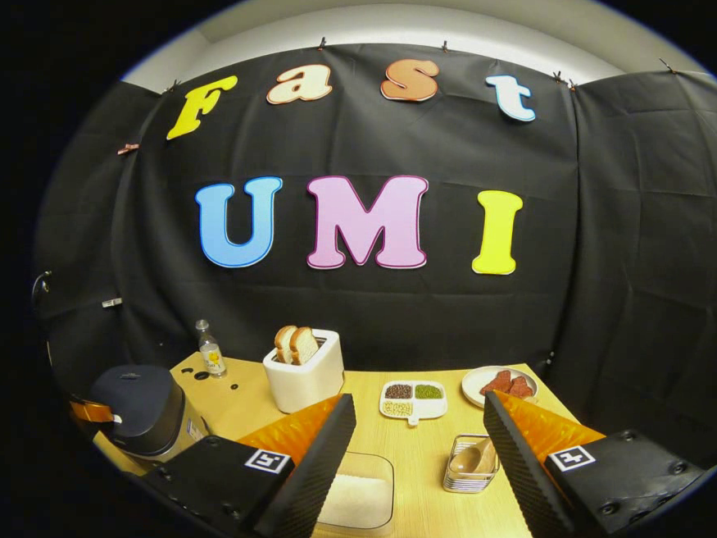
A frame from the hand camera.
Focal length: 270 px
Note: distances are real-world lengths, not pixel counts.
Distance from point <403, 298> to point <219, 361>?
Approximately 60.6 centimetres.

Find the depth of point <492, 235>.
Depth: 76.6 centimetres.

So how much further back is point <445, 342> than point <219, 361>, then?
About 15.8 centimetres further away.

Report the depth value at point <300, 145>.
Somewhere near 75.3 centimetres.

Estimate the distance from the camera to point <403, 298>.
Approximately 79.1 centimetres.

